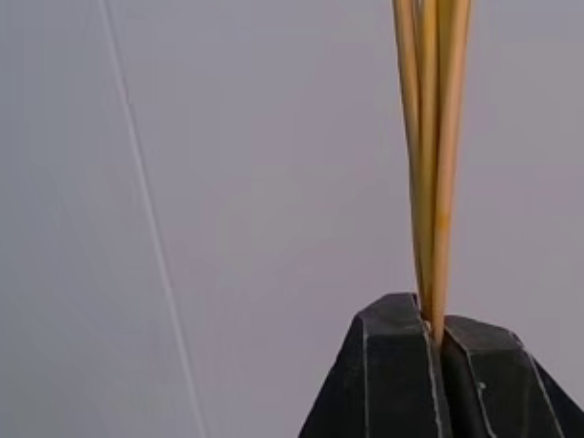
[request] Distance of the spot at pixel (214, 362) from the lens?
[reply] around 662 millimeters
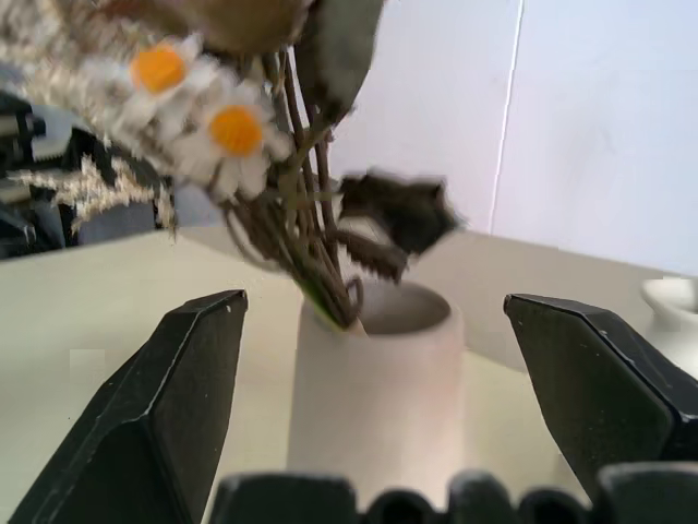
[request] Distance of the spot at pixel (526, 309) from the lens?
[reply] around 96 millimeters
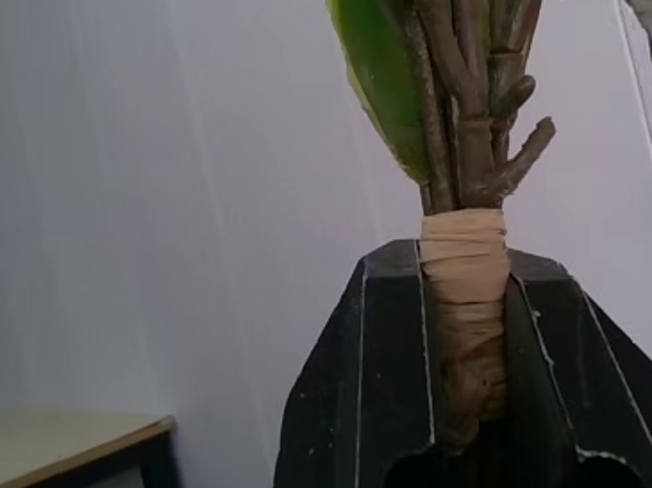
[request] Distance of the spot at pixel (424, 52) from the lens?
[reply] around 88 millimeters
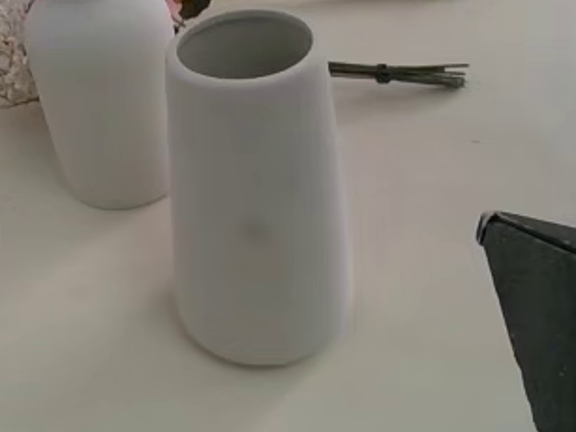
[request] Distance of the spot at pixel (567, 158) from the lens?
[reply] around 403 millimeters
